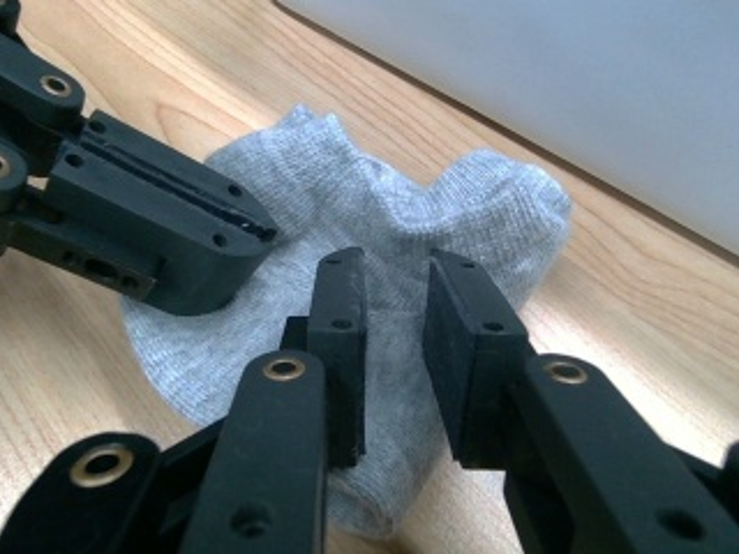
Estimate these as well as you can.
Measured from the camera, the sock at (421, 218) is 96 millimetres away.
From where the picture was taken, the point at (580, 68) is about 127 millimetres away.
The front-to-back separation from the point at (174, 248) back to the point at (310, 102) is 79 millimetres.
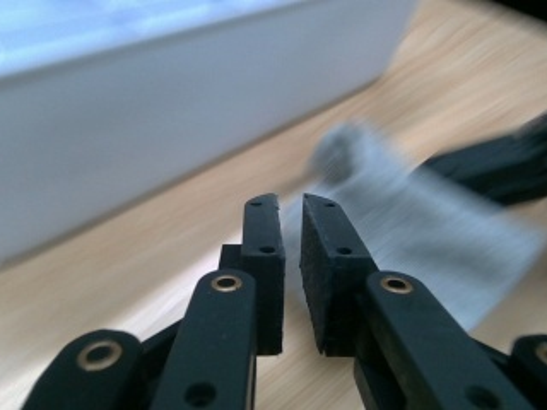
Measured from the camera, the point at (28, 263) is 139 millimetres away.
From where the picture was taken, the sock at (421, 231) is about 126 millimetres away.
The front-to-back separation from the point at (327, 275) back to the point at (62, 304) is 57 millimetres.
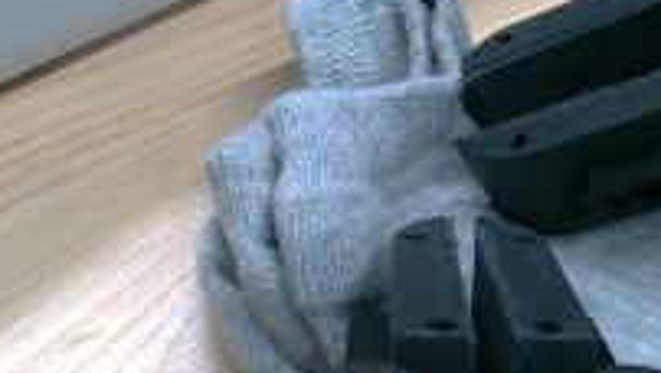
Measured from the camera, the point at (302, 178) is 100 millimetres away.
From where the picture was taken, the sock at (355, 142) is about 105 millimetres away.
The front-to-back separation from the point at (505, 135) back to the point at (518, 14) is 76 millimetres.
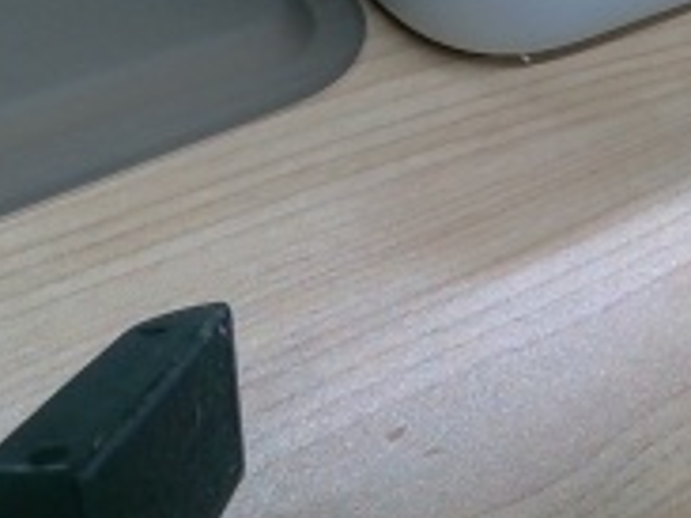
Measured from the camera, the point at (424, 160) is 155 millimetres away.
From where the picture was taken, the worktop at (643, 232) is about 146 millimetres away.
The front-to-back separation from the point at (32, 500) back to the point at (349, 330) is 67 millimetres.
